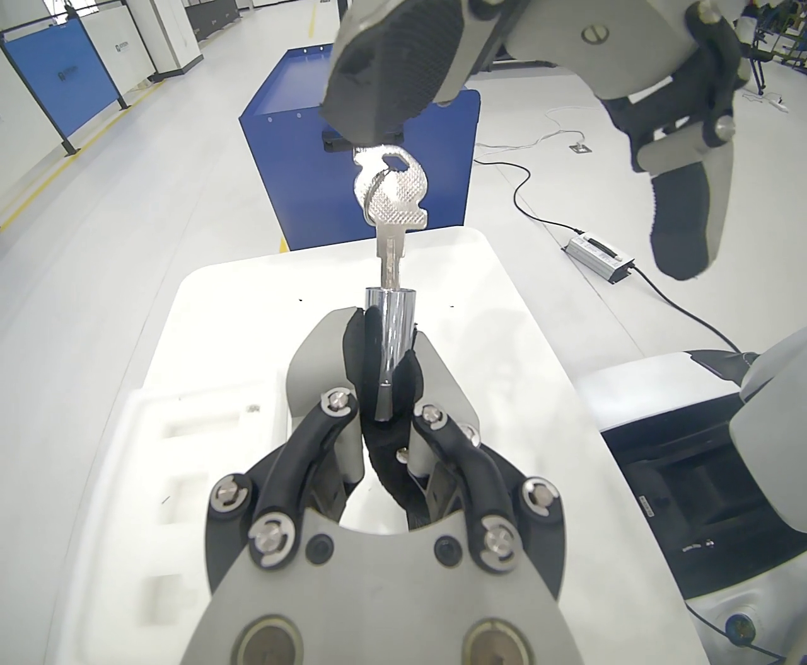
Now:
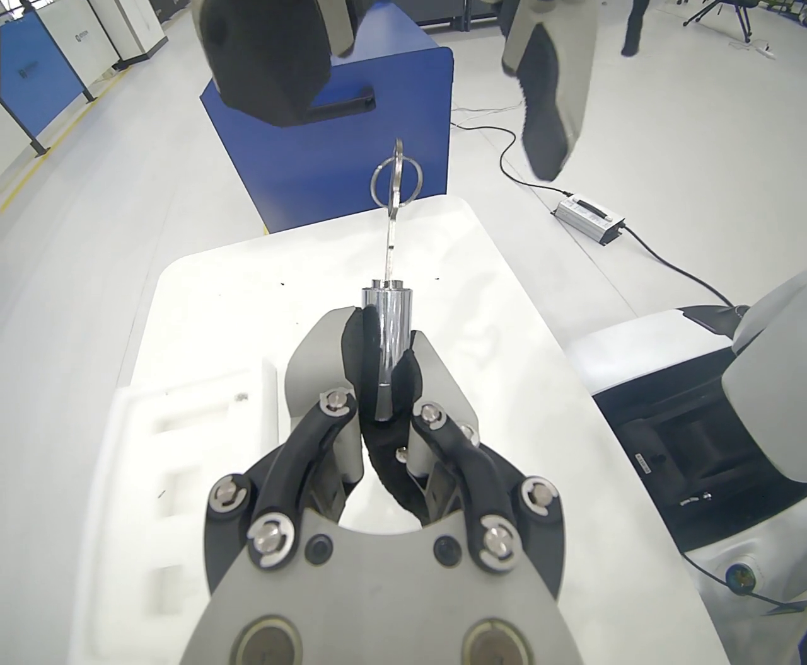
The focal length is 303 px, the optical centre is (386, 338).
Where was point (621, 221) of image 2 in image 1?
[631, 262]
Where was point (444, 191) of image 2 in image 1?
[461, 223]
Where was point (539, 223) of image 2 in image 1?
[550, 258]
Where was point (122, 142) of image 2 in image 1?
[151, 150]
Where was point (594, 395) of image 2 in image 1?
[601, 432]
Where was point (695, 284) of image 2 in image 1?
[703, 328]
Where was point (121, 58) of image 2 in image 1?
[157, 70]
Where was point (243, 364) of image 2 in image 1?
[257, 376]
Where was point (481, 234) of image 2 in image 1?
[496, 266]
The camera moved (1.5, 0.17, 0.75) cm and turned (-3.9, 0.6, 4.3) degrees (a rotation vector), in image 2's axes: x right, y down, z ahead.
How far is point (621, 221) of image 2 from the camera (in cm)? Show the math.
Match in image 1: (631, 262)
Lens distortion: too large to triangulate
Depth by eye ≈ 122.8 cm
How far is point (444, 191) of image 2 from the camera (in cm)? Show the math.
Match in image 1: (461, 223)
Lens distortion: small
With the camera's turn undone = (461, 223) rotated by (3.9, -0.6, -4.3) degrees = (450, 194)
Parallax in x = 450 - 444 = 6 px, too small to triangulate
Depth by eye ≈ 64.7 cm
